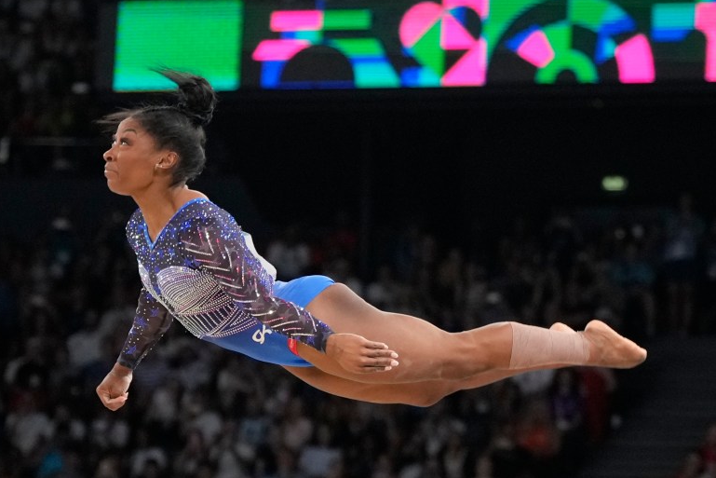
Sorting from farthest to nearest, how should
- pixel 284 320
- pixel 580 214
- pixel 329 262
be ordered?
1. pixel 580 214
2. pixel 329 262
3. pixel 284 320

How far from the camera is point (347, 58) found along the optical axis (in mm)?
23720

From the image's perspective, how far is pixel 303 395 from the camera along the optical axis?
22.4m

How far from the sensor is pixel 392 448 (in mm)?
20780

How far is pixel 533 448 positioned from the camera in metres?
20.4

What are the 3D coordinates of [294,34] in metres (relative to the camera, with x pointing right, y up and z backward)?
(-0.58, 1.87, -23.80)

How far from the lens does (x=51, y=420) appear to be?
22.9 meters

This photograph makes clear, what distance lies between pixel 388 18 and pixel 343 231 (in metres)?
3.32

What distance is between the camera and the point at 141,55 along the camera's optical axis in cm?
2428

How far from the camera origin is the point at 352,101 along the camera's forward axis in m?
24.2

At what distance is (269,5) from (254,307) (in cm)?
1510

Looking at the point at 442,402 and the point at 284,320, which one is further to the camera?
the point at 442,402

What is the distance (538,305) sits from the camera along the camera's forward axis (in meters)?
22.6

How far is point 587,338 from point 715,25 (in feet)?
40.8

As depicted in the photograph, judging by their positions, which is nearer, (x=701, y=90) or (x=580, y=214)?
(x=701, y=90)

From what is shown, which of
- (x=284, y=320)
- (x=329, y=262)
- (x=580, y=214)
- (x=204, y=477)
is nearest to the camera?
(x=284, y=320)

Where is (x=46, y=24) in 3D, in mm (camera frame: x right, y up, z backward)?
(-3518, 2416, -29447)

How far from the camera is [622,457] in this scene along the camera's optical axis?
2205 cm

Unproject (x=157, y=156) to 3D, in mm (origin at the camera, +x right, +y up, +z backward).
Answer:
(-729, 302, -9497)

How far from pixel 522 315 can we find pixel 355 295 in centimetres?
1271

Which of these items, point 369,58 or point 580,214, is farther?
point 580,214

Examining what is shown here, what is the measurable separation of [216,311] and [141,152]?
0.67 metres

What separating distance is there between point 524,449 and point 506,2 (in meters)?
4.78
